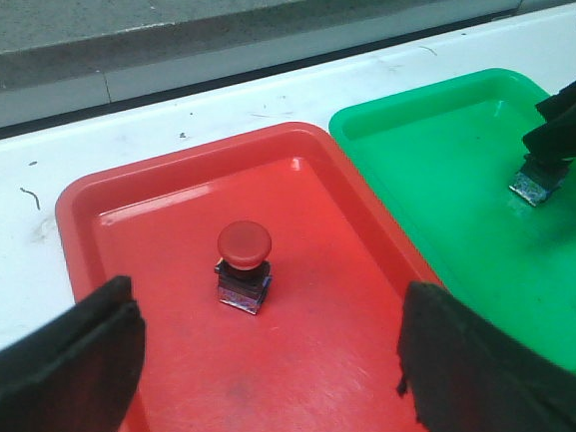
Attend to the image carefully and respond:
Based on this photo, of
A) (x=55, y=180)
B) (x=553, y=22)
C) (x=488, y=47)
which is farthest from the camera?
(x=553, y=22)

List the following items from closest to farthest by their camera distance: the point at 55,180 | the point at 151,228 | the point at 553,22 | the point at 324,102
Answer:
the point at 151,228 < the point at 55,180 < the point at 324,102 < the point at 553,22

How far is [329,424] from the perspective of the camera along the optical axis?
343 mm

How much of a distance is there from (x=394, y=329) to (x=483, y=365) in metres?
0.320

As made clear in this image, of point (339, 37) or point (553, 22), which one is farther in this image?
point (553, 22)

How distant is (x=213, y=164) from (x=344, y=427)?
10.03 inches

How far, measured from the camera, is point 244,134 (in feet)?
1.565

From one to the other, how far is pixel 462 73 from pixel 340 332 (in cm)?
39.8

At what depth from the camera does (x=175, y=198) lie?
18.00 inches

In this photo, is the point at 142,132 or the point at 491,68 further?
the point at 491,68

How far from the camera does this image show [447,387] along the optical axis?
9.3 centimetres

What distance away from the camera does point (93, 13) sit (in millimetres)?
473

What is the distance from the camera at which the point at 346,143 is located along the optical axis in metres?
0.482

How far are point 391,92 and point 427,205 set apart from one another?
176 mm

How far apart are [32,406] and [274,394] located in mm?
303

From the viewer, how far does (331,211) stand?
460 mm

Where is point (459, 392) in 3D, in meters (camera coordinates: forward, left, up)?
(0.089, -0.030, -0.031)

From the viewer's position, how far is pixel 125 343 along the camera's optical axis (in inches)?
3.75

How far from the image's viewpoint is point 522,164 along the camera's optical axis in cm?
52.0

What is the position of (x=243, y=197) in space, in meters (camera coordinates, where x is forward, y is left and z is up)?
(0.464, 0.043, 0.018)

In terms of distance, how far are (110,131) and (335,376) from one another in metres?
0.337

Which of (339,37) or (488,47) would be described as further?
(488,47)

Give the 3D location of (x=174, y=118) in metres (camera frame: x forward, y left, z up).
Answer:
(0.531, 0.124, 0.107)
